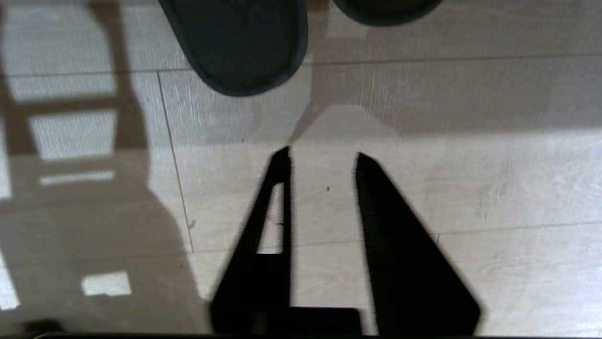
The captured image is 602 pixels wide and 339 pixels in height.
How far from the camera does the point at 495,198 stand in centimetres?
34.9

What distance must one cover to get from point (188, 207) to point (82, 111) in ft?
0.414

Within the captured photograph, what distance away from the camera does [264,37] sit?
17.2 centimetres

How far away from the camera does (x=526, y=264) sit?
1.304ft

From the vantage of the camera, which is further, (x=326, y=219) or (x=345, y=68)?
(x=326, y=219)

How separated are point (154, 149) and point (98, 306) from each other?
0.705 feet

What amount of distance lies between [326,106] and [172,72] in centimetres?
13.7

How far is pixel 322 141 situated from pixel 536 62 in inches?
8.46

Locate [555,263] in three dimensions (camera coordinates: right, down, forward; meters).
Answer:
(0.335, 0.124, 0.403)

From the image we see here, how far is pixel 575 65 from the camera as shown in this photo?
11.64 inches

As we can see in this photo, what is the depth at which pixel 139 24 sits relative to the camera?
0.243 meters

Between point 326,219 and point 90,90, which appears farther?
point 326,219

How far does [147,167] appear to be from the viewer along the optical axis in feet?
0.963

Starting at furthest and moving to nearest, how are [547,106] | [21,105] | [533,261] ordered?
[533,261] > [547,106] > [21,105]

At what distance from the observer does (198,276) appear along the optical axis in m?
0.352

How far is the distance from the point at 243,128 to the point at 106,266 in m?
0.219

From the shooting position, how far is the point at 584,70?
298 mm

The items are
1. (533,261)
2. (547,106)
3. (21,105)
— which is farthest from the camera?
(533,261)

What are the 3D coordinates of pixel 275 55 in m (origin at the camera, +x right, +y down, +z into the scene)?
(-0.015, -0.066, 0.177)

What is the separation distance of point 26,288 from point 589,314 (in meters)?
0.742

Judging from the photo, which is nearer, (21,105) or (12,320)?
(21,105)

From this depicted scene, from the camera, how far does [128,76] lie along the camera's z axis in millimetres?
258

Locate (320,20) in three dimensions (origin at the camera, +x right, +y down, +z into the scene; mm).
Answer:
(16, -124, 256)
